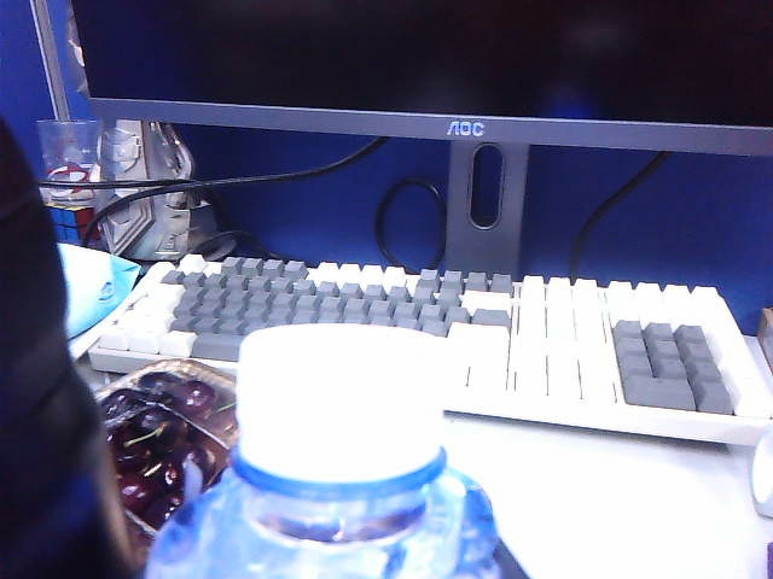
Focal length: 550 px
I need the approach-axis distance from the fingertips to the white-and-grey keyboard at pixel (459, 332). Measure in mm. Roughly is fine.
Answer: ~247 mm
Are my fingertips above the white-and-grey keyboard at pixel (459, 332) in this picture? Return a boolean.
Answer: false
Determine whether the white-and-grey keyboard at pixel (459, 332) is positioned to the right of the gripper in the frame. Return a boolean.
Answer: true
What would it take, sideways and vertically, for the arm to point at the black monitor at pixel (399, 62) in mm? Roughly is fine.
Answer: right 6 mm, up 21 mm
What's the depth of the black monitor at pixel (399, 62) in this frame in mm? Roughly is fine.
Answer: ~350 mm
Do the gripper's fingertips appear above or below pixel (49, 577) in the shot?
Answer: above
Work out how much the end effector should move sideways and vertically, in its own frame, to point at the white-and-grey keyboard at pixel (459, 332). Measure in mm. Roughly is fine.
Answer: right 50 mm, down 143 mm
